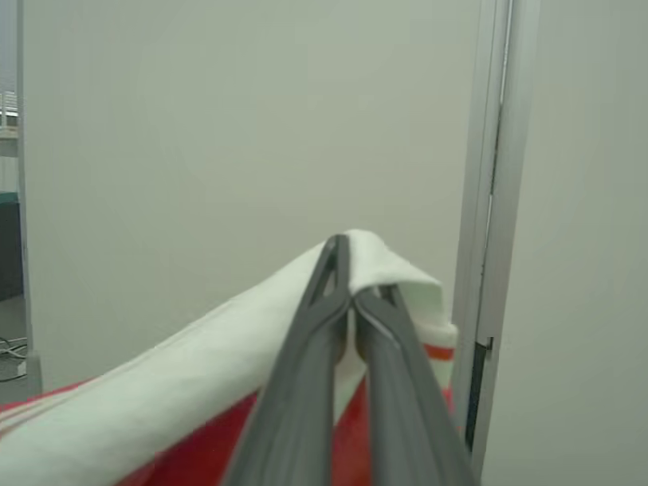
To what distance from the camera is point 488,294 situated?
563mm

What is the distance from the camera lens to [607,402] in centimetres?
51.0

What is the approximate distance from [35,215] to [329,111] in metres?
0.727

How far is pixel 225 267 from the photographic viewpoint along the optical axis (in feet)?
2.395

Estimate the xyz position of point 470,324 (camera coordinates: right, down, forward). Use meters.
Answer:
(0.221, 0.123, 0.580)

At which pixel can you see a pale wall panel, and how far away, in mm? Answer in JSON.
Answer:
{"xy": [231, 117], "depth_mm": 690}

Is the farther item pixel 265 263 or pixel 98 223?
pixel 98 223

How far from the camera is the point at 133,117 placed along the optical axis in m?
0.768

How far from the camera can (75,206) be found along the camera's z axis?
33.67 inches

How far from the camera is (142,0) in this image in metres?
0.732

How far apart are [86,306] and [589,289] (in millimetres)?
955

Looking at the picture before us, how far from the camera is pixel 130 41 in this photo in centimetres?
75.2

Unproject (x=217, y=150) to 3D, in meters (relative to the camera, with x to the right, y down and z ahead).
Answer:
(-0.190, -0.166, 0.709)

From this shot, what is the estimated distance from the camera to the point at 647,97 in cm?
45.1

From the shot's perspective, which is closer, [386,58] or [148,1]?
[386,58]

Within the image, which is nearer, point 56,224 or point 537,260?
point 537,260

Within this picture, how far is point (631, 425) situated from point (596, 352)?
4.30 inches

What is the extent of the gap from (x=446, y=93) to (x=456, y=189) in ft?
0.460

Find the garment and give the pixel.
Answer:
(166,388)
